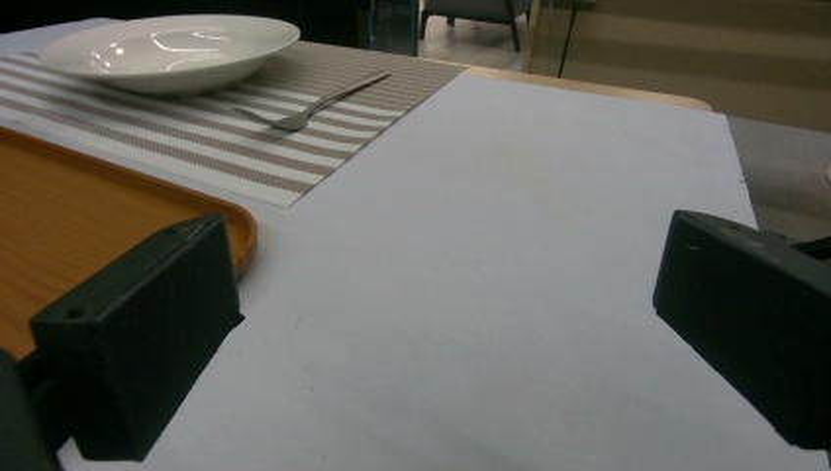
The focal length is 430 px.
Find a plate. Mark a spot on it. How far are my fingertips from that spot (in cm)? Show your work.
Where the fingertips would meet: pixel (448, 260), depth ≈ 11.2 cm
Plate: pixel (167, 48), depth ≈ 43.9 cm
Ahead = object depth - fingertip depth = 43.9 - 11.2 = 32.7 cm
Right of the fingertips ≈ -26.5 cm
Down from the fingertips ≈ -20.1 cm
Straight-line distance = √(ahead² + right² + down²) = √(32.7² + (-26.5)² + (-20.1)²) = 46.6 cm
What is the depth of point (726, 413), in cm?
14.0
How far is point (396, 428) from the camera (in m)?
0.136
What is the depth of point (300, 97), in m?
0.372
